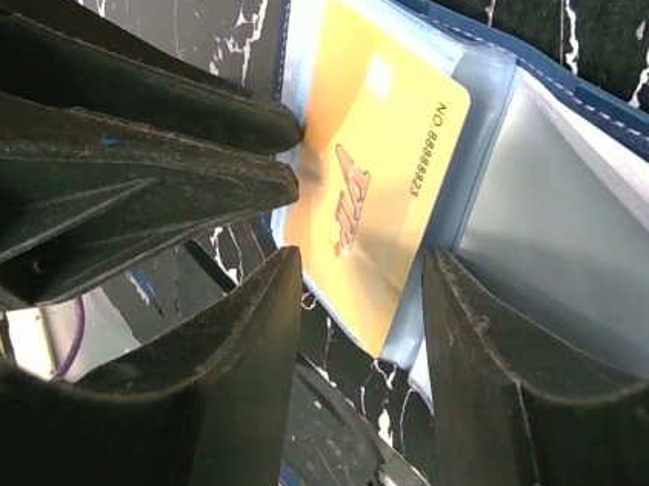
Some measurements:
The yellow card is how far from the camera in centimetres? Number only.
14.4
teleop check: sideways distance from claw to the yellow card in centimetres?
right: 0.6
